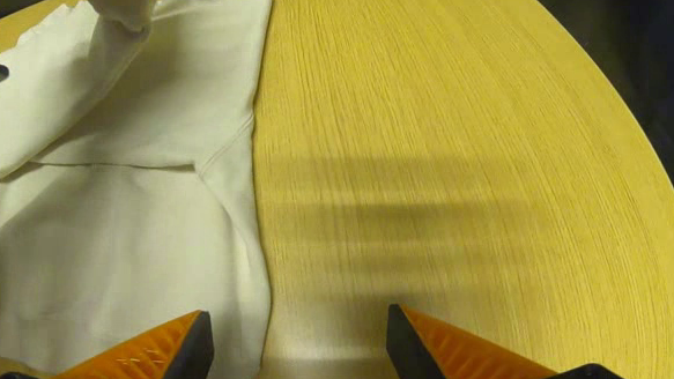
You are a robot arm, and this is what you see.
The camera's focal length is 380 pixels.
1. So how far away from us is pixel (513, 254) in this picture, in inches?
8.8 in
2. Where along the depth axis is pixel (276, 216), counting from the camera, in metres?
0.239 m
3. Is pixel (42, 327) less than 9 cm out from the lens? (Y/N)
N
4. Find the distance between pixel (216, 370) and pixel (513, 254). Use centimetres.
19.8 cm
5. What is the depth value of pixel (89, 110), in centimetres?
26.8 cm
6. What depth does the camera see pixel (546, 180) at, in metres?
0.248 m
